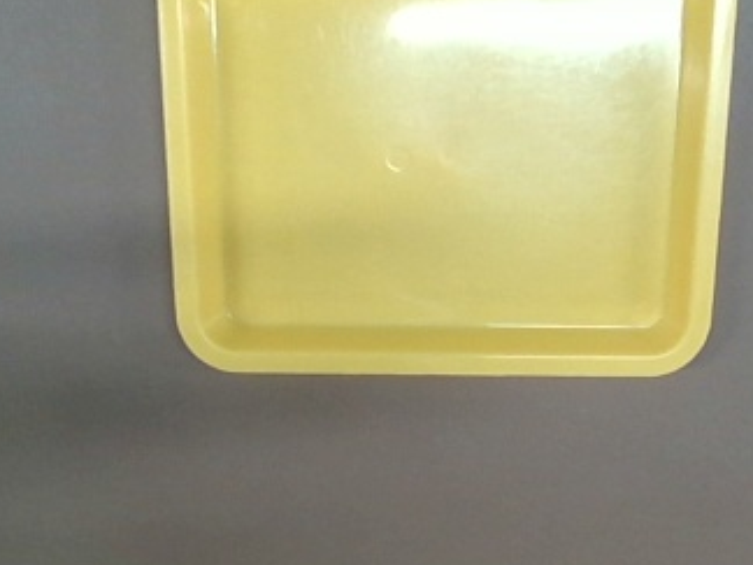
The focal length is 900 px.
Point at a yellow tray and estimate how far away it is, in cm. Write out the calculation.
Pixel: (449, 136)
Edges: (168, 147), (724, 152)
Size in the image = sqrt((724 - 168)**2 + (152 - 147)**2) = 556 px
Real size ~ 33.0 cm
Distance = focal length * real size / size in the image = 900 * 33.0 / 556 = 53.4 cm
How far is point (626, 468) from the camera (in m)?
0.608
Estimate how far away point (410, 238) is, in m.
0.574
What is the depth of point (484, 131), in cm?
55.8
